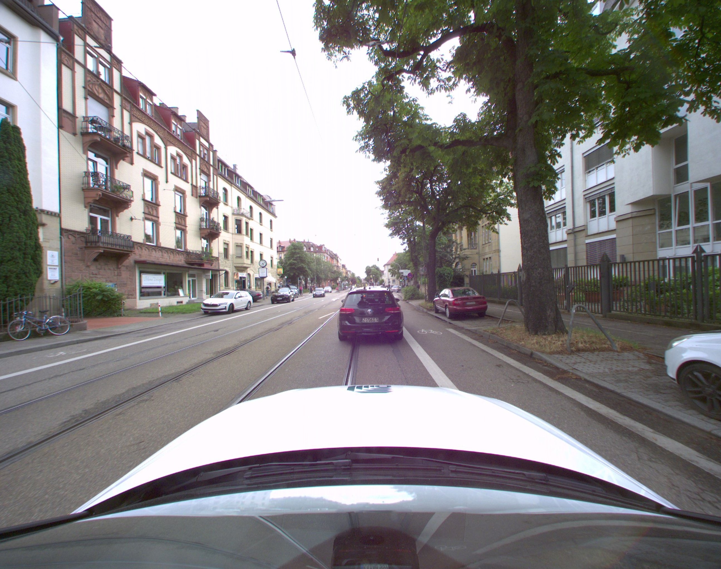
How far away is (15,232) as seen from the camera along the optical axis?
913 centimetres

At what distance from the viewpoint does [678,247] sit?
1306 cm

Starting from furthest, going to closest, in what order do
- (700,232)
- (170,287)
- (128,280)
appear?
(170,287)
(128,280)
(700,232)

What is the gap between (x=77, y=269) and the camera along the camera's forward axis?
16250mm

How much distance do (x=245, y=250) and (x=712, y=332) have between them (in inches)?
1570

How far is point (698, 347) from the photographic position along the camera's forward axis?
3.15 metres

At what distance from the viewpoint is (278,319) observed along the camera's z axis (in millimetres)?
12752

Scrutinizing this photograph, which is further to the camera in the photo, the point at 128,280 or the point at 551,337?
the point at 128,280

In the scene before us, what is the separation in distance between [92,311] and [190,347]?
45.0ft

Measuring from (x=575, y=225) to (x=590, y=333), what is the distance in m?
16.0

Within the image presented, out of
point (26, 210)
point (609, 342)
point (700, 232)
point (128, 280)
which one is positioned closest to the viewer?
point (609, 342)

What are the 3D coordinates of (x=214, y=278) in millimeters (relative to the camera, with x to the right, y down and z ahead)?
(-17593, -536, 31425)

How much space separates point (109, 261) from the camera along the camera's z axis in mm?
18262

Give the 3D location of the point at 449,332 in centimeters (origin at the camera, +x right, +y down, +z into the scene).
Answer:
(273, 159, 872)

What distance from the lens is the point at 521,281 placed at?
7.13 metres

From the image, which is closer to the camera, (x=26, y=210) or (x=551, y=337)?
(x=551, y=337)

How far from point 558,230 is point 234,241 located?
35.2 meters

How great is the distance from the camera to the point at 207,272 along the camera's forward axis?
2873 cm

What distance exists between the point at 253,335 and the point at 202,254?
84.0ft

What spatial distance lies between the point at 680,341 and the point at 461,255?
33805 mm

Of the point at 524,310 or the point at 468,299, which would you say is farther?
the point at 468,299

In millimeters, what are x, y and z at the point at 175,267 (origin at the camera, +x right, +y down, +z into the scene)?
(-17324, -1335, 24548)

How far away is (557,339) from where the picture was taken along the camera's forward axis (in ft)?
19.9
